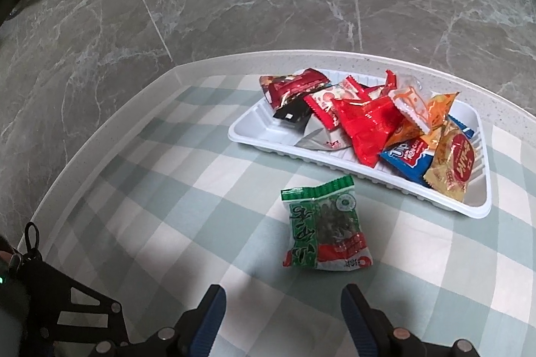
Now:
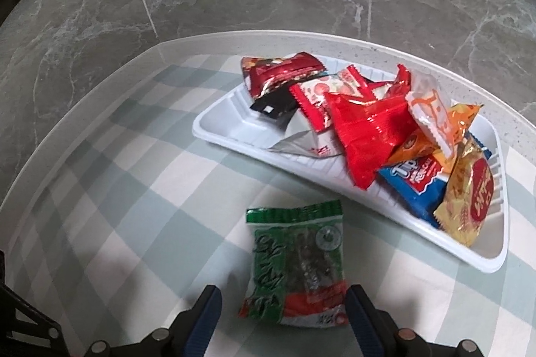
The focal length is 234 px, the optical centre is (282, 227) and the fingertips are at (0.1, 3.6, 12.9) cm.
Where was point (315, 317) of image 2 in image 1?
[342, 261]
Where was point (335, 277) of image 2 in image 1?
[354, 230]
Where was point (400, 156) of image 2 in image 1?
[393, 140]
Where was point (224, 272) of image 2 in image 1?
[266, 240]
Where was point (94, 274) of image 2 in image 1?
[145, 260]
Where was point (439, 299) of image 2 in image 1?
[440, 245]
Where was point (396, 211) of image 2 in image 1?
[396, 180]
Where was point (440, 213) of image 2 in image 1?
[429, 177]
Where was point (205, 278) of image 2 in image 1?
[251, 246]
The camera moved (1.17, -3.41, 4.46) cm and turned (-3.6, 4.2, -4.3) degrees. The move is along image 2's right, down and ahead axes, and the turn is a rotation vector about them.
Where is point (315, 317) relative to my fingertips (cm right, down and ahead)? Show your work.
In image 1: (342, 261)
Lens distortion: small
Corrected for the turn = (342, 261) rotated by (3.6, -4.2, 4.3) degrees = (322, 249)
Parallax in y = 249 - 317 = -68 px
Pixels from centre = 249 - 227 = 22 px
Depth = (focal length * move down - pixels from centre * move ahead) / parallax = (234 * (-3.41) - 22 * 4.46) / (-68) = (-797.94 - 98.12) / (-68) = -896.06 / (-68) = 13.2 cm
Right of the camera: about 2.0 cm
Down from the camera: about 5.3 cm
Offset = (right, down, depth) - fingertips = (2.0, 5.3, 13.2) - (0.1, 3.6, 12.9) = (1.9, 1.7, 0.3) cm
If I closed now, would that point be between the fingertips? maybe
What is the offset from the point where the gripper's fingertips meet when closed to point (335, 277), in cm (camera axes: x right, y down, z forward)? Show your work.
In image 1: (354, 230)
Lens distortion: small
Corrected for the turn = (354, 230) rotated by (3.6, -4.2, 4.3) degrees = (336, 220)
Parallax in y = 220 - 277 = -57 px
Pixels from centre = 220 - 227 = -7 px
Depth = (focal length * move down - pixels from centre * move ahead) / parallax = (234 * (-3.41) - (-7) * 4.46) / (-57) = (-797.94 - (-31.22)) / (-57) = -766.72 / (-57) = 13.5 cm
Right of the camera: about 3.2 cm
Down from the camera: about 3.0 cm
Offset = (right, down, depth) - fingertips = (3.2, 3.0, 13.5) - (0.1, 3.6, 12.9) = (3.1, -0.6, 0.6) cm
If I closed now, would that point be between the fingertips? maybe
